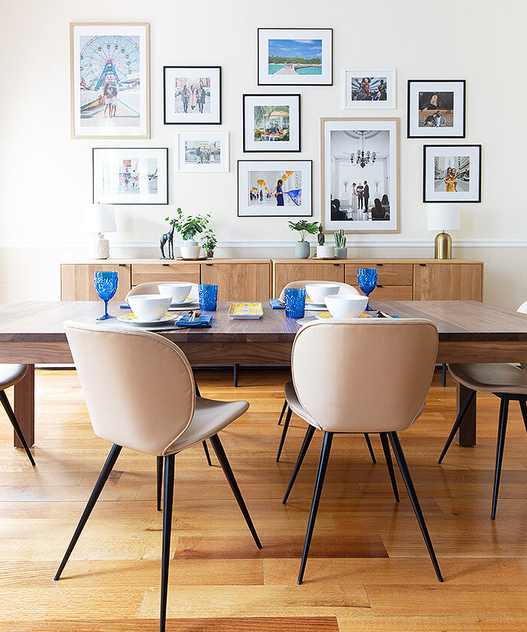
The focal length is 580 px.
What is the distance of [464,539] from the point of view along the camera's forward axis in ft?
6.29

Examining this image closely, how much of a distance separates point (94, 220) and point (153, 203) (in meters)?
0.56

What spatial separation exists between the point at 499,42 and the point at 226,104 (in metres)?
2.26

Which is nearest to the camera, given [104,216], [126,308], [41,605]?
[41,605]

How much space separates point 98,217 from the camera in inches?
173

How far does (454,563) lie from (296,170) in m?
3.56

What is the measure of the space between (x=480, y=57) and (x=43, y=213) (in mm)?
3767

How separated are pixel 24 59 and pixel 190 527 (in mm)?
4199

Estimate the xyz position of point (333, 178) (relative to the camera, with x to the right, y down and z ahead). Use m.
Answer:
(0.57, -1.13, 4.75)

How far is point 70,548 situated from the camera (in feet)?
5.48

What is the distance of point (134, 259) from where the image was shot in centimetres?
441

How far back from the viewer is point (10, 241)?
4.74 m

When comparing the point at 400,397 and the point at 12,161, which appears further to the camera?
the point at 12,161

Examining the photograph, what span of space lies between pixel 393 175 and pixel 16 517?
381 centimetres

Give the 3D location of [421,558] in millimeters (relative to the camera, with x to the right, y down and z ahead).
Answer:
(494, 756, 1803)

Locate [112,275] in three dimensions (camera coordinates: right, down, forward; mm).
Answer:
(-579, -155, 2212)

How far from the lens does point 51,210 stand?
187 inches

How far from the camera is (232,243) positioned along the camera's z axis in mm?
4773

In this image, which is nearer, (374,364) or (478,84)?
(374,364)

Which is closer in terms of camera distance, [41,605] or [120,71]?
[41,605]

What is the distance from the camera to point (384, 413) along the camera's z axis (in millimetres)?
1687

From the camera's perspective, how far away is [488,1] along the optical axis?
465 centimetres

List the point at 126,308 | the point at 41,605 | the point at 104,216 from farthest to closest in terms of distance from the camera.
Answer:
the point at 104,216 → the point at 126,308 → the point at 41,605
